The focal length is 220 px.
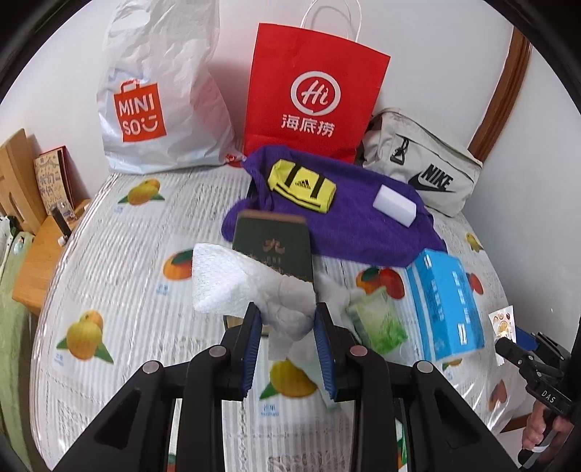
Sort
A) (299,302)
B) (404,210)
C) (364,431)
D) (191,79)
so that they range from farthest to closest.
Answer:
1. (404,210)
2. (191,79)
3. (299,302)
4. (364,431)

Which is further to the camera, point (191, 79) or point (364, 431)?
point (191, 79)

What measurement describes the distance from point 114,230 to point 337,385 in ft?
1.103

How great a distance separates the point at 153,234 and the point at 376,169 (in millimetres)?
445

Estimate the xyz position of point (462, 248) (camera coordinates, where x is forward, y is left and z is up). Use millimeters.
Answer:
(397, -407, 8)

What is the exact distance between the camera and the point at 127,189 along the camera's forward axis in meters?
0.300

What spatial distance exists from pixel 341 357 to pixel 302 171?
33.5 cm

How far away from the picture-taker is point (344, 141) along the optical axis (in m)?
0.382

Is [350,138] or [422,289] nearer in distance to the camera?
[422,289]

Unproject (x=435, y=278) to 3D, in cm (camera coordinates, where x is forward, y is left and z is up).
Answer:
(24.6, -19.7, -3.5)

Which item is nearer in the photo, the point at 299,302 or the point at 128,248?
the point at 299,302

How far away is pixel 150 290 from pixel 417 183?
52.7cm

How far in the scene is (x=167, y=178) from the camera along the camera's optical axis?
0.334 metres

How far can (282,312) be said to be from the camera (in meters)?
0.113

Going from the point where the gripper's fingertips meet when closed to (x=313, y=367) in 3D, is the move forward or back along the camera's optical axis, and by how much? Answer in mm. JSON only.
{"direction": "forward", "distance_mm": 64}

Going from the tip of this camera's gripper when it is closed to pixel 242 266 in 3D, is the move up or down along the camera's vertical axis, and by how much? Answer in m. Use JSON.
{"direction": "up", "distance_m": 0.027}

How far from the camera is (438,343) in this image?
211 millimetres

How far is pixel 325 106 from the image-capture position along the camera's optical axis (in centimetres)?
32.6

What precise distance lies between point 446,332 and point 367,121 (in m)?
0.371

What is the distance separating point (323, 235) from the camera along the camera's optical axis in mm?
273

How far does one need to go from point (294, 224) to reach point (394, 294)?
0.177 metres

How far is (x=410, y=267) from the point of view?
30.7 cm

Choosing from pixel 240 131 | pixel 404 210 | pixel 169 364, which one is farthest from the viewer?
pixel 240 131

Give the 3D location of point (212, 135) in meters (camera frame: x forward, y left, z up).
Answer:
(0.320, 0.122, 0.194)

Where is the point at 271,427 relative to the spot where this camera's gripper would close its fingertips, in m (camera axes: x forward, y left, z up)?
(0.032, 0.015, -0.130)

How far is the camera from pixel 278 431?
16.1 cm

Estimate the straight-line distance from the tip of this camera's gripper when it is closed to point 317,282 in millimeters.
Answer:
123
